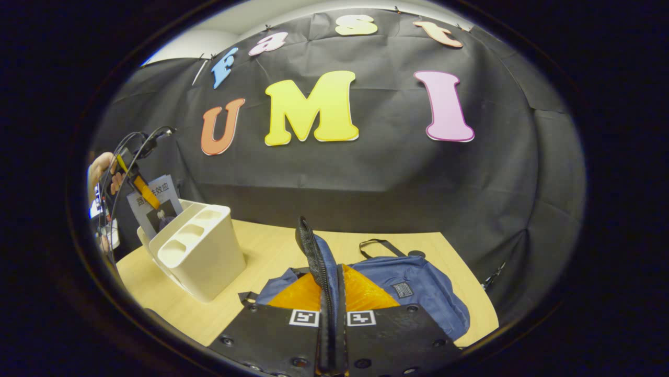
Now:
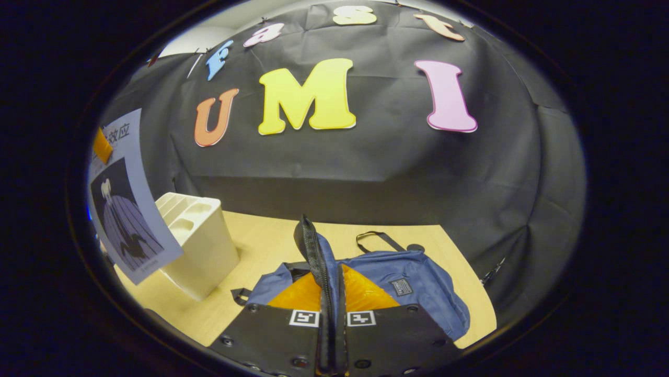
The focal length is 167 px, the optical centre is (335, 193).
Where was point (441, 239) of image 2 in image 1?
[441, 245]
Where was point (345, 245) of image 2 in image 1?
[349, 252]
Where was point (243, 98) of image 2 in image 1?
[249, 108]
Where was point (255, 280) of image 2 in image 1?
[262, 284]
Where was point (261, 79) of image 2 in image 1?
[267, 90]
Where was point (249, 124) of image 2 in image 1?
[255, 135]
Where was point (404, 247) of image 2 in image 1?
[405, 253]
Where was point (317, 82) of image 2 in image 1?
[321, 95]
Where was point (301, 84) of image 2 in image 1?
[306, 96]
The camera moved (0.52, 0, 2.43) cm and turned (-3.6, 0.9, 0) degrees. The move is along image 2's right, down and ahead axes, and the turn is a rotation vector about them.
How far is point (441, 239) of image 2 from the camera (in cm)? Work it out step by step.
In image 1: (441, 245)
Lens distortion: too large to triangulate
Depth ≈ 47.2 cm
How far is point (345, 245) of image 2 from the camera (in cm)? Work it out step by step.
In image 1: (349, 252)
Lens distortion: too large to triangulate
Depth ≈ 47.8 cm
